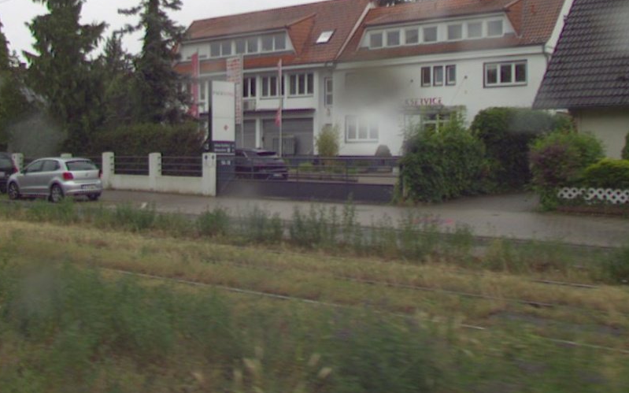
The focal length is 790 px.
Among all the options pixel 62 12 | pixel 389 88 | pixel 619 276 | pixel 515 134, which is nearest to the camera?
pixel 619 276

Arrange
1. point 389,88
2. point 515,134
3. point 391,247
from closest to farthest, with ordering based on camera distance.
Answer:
point 391,247, point 515,134, point 389,88

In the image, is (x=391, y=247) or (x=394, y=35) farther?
(x=394, y=35)

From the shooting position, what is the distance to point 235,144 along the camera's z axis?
96.1ft

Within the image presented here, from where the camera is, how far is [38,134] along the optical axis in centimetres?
3389

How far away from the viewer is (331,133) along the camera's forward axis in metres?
55.2

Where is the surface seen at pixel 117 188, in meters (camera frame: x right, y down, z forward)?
(-7.61, -0.28, 29.79)

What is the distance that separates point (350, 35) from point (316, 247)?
4510 cm

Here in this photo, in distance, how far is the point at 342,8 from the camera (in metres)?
58.3

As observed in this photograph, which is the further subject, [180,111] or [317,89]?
[317,89]

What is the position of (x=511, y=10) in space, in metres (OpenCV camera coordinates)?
(11.81, -10.96, 48.13)

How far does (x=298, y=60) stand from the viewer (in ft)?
183

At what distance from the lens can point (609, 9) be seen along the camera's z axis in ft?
87.5

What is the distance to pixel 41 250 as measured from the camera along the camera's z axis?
1169cm

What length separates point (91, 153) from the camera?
105 ft

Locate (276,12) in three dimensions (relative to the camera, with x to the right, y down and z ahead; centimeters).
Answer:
(-314, -1448, 6263)

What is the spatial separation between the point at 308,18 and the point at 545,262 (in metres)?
50.9

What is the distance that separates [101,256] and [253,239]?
2774 millimetres

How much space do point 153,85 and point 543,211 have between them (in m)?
17.7

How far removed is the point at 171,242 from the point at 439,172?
1147 cm

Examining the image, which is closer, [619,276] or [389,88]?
[619,276]

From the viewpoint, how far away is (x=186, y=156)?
28655mm

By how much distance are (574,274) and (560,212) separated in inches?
401
